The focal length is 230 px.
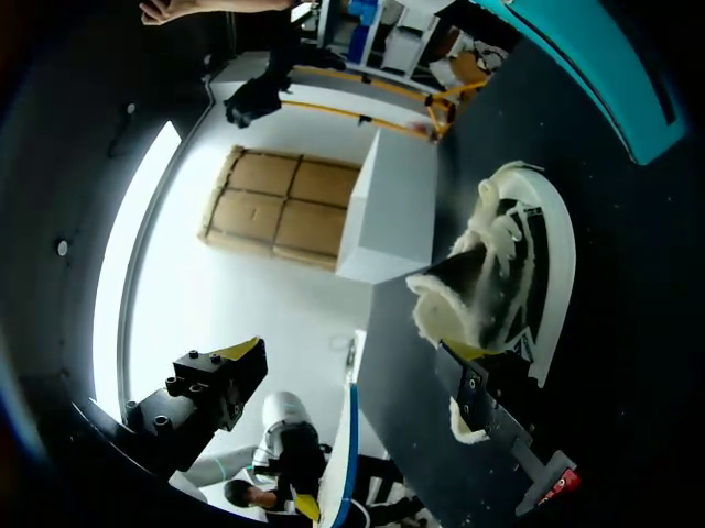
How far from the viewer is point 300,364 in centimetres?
143.6

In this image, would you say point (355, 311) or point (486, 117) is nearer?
point (486, 117)

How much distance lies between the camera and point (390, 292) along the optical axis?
0.607 m

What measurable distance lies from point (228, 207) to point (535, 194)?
1.715 meters

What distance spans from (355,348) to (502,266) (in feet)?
4.624

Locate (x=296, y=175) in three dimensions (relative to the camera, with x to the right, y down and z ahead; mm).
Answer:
(-397, -617, 1582)

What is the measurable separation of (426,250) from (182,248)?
1.795 metres

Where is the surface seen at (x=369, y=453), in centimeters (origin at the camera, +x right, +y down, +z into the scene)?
(14.4, 154.9, 138.2)

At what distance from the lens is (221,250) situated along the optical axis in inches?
59.68

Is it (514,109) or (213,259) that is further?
(213,259)

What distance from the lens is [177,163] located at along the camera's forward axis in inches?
63.49

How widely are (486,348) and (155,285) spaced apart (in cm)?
205.6

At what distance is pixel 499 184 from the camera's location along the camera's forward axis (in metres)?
0.169

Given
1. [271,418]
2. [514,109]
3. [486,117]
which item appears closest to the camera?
[514,109]

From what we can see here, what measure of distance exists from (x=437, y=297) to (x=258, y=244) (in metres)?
1.438

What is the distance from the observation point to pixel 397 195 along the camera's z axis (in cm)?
42.6

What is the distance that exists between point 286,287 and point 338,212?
0.614 meters

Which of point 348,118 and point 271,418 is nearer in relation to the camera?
point 271,418

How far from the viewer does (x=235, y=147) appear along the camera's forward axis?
1.579 metres

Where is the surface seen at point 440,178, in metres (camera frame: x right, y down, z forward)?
(0.183, -0.169, 0.437)

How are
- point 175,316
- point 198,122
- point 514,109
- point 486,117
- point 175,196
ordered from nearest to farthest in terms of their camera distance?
point 514,109 → point 486,117 → point 175,316 → point 175,196 → point 198,122

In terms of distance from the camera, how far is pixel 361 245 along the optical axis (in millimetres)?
395

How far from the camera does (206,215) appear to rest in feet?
4.710
